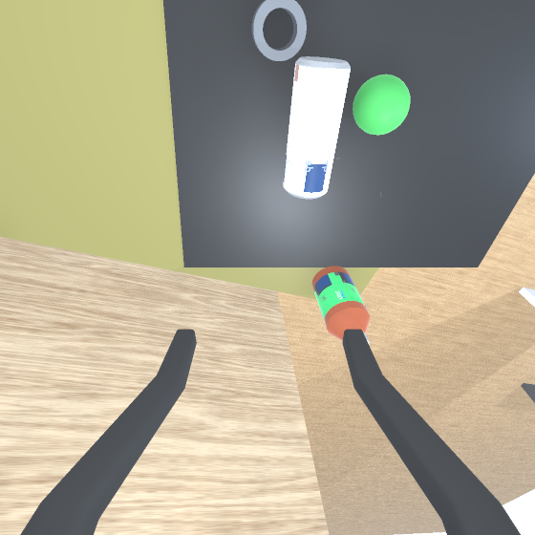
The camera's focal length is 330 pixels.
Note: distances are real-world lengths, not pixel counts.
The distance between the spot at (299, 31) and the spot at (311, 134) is 9.0 centimetres.
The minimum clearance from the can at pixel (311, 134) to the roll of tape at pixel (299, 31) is 0.5 centimetres.
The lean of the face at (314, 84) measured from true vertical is 64°.
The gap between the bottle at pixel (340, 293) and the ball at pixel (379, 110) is 20.4 centimetres.
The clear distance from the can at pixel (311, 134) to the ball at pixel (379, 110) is 1.3 centimetres.
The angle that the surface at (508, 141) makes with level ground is 0°.
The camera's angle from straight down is 38°.
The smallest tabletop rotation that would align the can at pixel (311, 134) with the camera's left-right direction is 86°.
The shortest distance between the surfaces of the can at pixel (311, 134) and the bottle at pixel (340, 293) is 14.3 centimetres.
